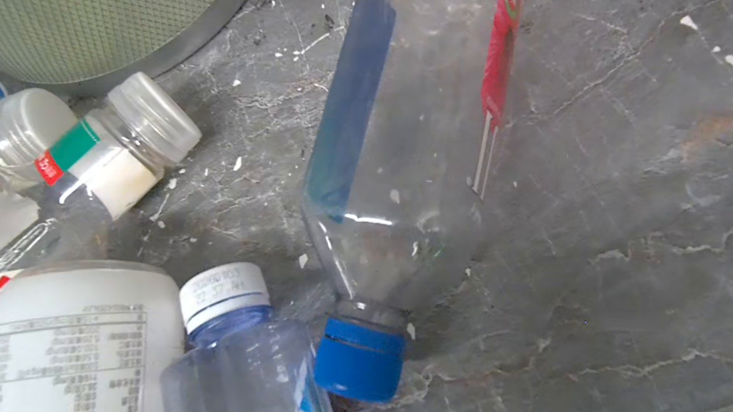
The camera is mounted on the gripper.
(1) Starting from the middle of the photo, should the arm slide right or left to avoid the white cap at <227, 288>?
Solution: right
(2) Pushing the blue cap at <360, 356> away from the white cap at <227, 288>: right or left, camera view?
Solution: right
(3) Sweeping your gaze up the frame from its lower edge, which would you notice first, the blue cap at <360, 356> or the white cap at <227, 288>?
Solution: the blue cap
